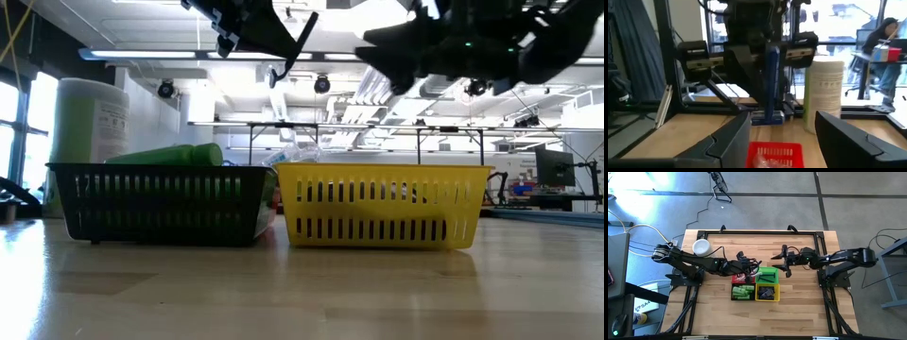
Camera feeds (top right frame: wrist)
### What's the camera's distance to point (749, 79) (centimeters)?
20.5 cm

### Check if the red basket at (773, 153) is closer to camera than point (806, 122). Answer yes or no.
Yes

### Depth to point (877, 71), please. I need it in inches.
106.7 in

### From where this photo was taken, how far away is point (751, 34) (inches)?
9.5 in

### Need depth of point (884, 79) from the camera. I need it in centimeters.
257.7 cm

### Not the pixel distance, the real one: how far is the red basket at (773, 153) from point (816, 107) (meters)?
0.187 m

